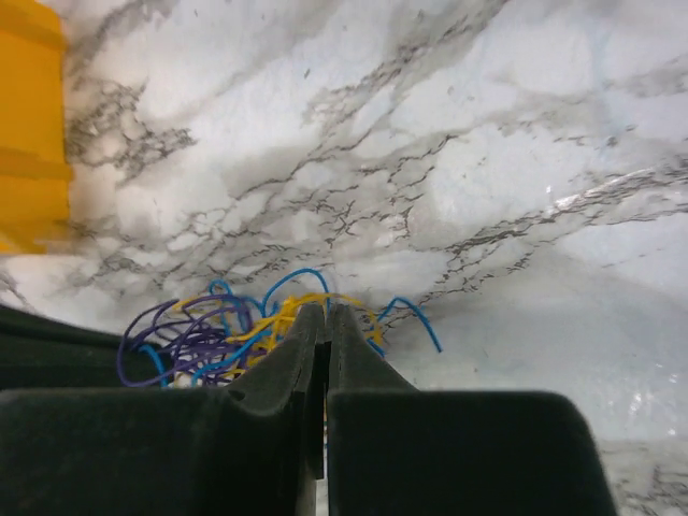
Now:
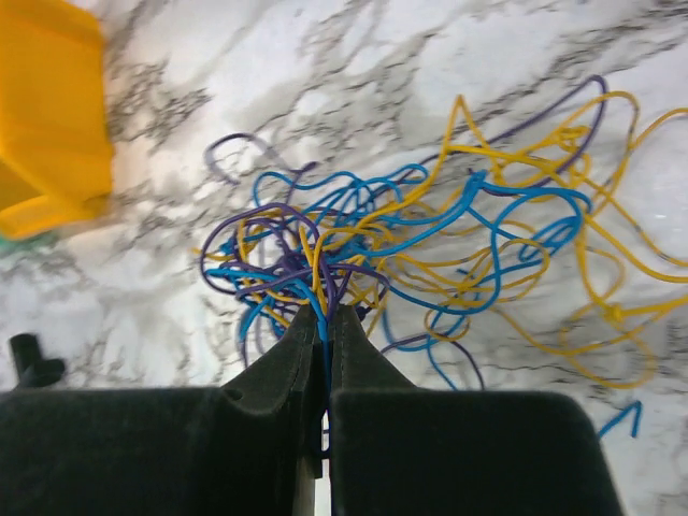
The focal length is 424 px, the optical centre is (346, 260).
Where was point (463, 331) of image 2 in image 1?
hidden
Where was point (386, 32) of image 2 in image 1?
[404, 121]
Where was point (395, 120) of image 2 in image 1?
[405, 216]
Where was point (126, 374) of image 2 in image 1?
hidden
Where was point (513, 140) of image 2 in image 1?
[526, 264]
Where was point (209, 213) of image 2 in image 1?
[185, 267]
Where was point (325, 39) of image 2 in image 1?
[335, 110]
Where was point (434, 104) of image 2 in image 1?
[448, 210]
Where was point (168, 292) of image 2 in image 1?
hidden
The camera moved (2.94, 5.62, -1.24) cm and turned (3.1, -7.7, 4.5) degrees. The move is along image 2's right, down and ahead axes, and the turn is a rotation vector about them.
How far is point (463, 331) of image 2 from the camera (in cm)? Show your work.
In image 1: hidden, so can't triangulate
Estimated depth ≈ 19.4 cm
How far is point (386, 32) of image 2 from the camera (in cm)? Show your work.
In image 1: (404, 121)
Lens distortion: small
Corrected for the turn = (404, 121) rotated by (-3.1, 7.7, -4.5) degrees = (452, 136)
Shift in y = 136 − 32 = 104 px
Pixels from centre = 136 − 260 = -124 px
Depth = (focal length × move down − pixels from centre × move ahead) / shift = (424 × 5.62 − (-124) × (-1.24)) / 104 = (2382.88 − 153.76) / 104 = 2229.12 / 104 = 21.4 cm
